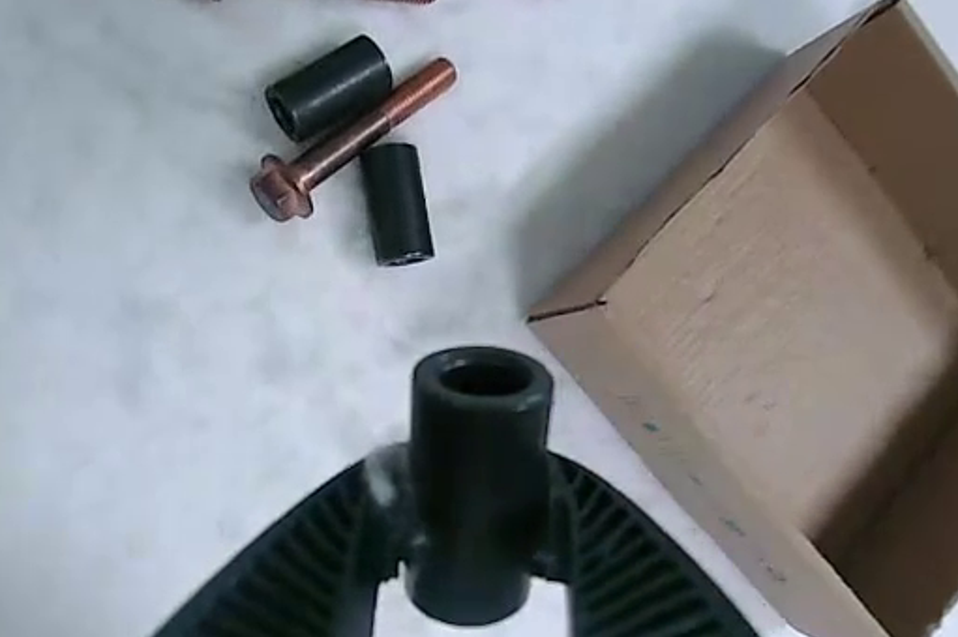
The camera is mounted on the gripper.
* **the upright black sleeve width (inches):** 0.8
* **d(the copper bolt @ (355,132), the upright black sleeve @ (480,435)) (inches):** 6.2
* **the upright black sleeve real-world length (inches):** 1.6
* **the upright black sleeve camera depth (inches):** 4.4
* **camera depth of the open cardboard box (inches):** 9.1
